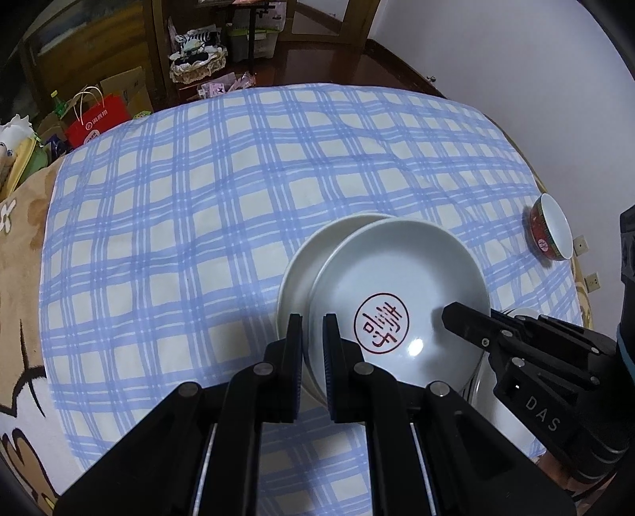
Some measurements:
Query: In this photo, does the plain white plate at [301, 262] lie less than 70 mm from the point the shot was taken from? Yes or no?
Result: No
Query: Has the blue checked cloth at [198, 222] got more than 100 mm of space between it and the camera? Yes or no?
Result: Yes
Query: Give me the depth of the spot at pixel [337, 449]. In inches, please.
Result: 6.2 in from the camera.
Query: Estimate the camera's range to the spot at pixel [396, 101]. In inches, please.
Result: It's about 12.7 in away.
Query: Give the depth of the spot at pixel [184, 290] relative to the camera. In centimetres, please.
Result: Somewhere near 18.6 cm.
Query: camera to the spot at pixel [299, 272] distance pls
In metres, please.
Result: About 0.147 m.
